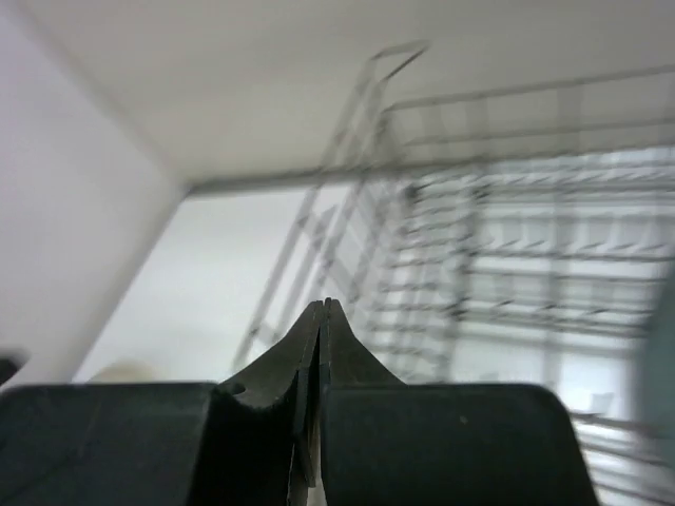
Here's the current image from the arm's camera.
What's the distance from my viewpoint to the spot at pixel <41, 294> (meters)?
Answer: Somewhere near 0.733m.
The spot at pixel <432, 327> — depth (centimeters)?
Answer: Looks like 51.8cm.
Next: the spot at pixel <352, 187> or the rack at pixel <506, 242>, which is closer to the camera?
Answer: I'd say the rack at pixel <506, 242>.
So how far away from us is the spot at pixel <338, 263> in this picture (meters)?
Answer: Looks like 0.656m.
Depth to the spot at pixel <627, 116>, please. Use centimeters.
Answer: Roughly 56.7cm.
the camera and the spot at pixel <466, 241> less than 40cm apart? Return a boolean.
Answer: false
